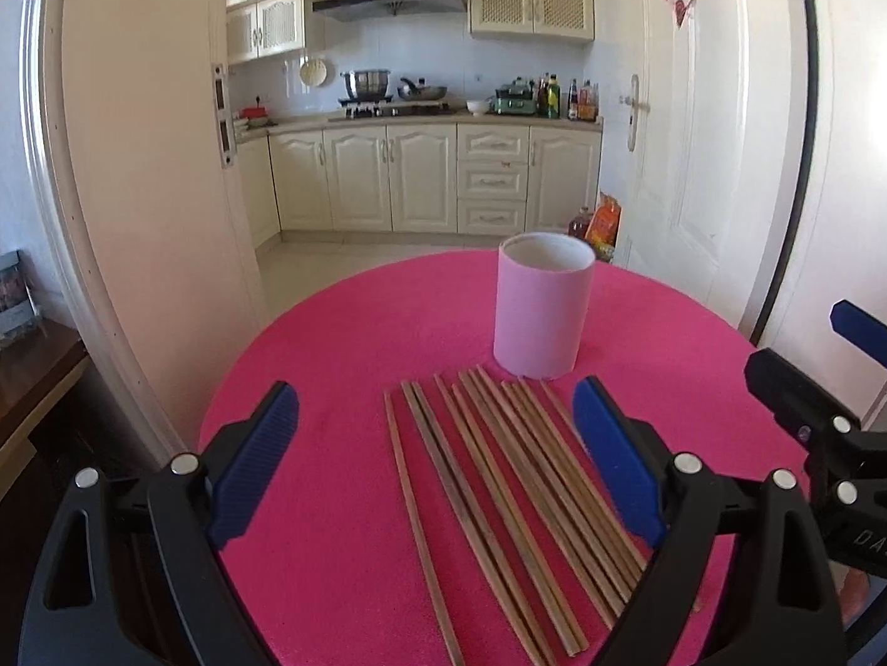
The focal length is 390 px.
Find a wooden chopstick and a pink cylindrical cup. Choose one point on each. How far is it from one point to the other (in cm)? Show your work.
Wooden chopstick: pixel (474, 439), depth: about 26.0 cm
Pink cylindrical cup: pixel (543, 272), depth: about 26.5 cm
Offset across the image: about 12.9 cm
Depth offset = 26.5 - 26.0 = 0.5 cm
Distance = sqrt(offset across the image^2 + depth offset^2) = sqrt(12.9^2 + 0.5^2) = 12.9 cm
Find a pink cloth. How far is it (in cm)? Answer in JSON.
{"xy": [324, 569], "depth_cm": 16.9}
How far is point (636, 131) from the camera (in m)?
1.01
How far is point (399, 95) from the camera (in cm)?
217.8
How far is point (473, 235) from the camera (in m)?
2.30
